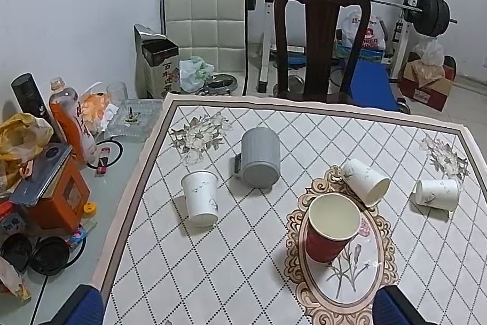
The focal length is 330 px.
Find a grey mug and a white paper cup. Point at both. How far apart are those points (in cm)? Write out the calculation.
Grey mug: pixel (260, 162), depth ≈ 63.0 cm
White paper cup: pixel (199, 199), depth ≈ 60.0 cm
Offset in the image plane ≈ 13.4 cm
Depth offset = 63.0 - 60.0 = 3.0 cm
Straight-line distance = √(offset in the image plane² + depth offset²) = √(13.4² + 3.0²) = 13.7 cm
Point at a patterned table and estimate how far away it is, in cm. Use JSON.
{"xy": [244, 309], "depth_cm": 52.1}
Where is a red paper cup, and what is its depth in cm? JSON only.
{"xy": [330, 230], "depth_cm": 49.4}
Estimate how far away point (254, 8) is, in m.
1.94
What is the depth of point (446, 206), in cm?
60.3
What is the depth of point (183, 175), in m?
0.72
